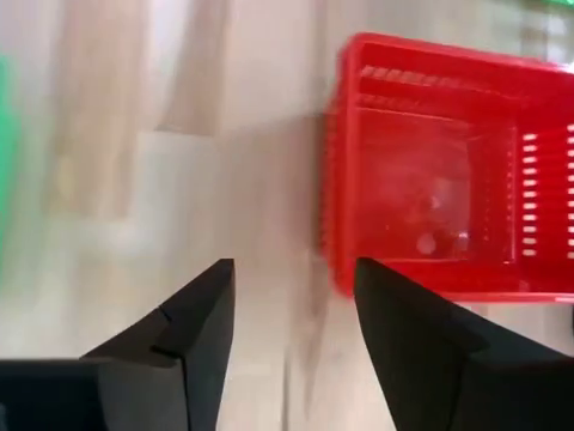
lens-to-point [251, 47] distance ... 21.7 cm
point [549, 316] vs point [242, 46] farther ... point [549, 316]
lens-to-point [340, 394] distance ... 22.5 cm
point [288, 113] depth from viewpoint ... 22.2 cm
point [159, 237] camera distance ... 20.0 cm
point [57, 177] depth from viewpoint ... 18.7 cm
